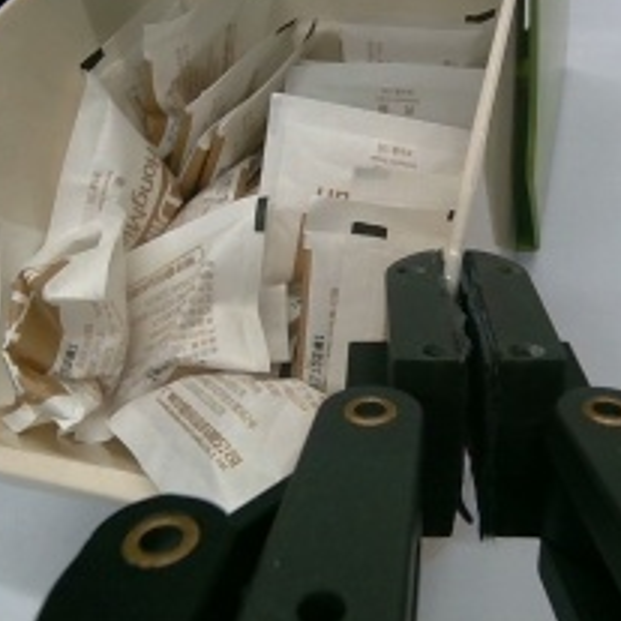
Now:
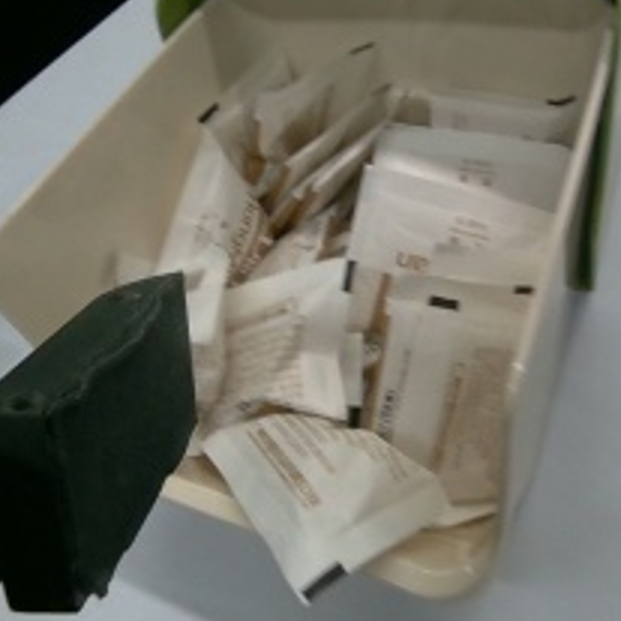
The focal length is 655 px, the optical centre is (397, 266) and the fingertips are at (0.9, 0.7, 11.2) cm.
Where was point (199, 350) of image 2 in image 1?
[92, 310]
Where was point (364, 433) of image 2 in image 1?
[291, 383]
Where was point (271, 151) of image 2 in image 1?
[169, 99]
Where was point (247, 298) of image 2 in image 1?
[150, 256]
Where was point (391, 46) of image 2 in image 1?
out of view
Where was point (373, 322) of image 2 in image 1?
[295, 270]
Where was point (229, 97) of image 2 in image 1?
[114, 43]
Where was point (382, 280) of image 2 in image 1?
[300, 220]
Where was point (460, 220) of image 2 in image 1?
[382, 147]
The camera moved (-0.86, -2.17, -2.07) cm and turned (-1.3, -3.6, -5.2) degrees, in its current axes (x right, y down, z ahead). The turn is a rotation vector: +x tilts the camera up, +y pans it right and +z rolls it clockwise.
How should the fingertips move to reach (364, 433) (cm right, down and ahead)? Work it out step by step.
Same point in image 1: (291, 383)
Lens distortion: small
With the camera's turn undone = (291, 383) rotated by (1.3, 3.6, 5.2) degrees = (324, 359)
Parallax in y = 359 - 433 = -74 px
Pixels from centre = 359 - 266 = 93 px
Depth = (focal length * move down - pixels from centre * move ahead) / parallax = (655 * (-2.17) - 93 * (-2.07)) / (-74) = (-1421.35 - (-192.51)) / (-74) = -1228.84 / (-74) = 16.6 cm
Right of the camera = (x - centre x) * depth / focal length = (364 - 397) * 16.6 / 655 = -0.8 cm
Down from the camera = (y - centre y) * depth / focal length = (433 - 266) * 16.6 / 655 = 4.2 cm
From the fingertips = (right, down, depth) - fingertips = (-0.8, 4.2, 16.6) - (0.9, 0.7, 11.2) = (-1.7, 3.5, 5.4) cm
Between the fingers? no
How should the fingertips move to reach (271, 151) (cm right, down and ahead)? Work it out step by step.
Same point in image 1: (169, 99)
Lens distortion: small
With the camera's turn undone = (169, 99) rotated by (1.3, 3.6, 5.2) degrees = (229, 68)
Parallax in y = 68 - 151 = -83 px
Pixels from centre = 68 - 266 = -198 px
Depth = (focal length * move down - pixels from centre * move ahead) / parallax = (655 * (-2.17) - (-198) * (-2.07)) / (-83) = (-1421.35 - 409.86) / (-83) = -1831.21 / (-83) = 22.1 cm
Right of the camera = (x - centre x) * depth / focal length = (271 - 397) * 22.1 / 655 = -4.3 cm
Down from the camera = (y - centre y) * depth / focal length = (151 - 266) * 22.1 / 655 = -3.9 cm
From the fingertips = (right, down, depth) - fingertips = (-4.3, -3.9, 22.1) - (0.9, 0.7, 11.2) = (-5.2, -4.6, 10.9) cm
Between the fingers? no
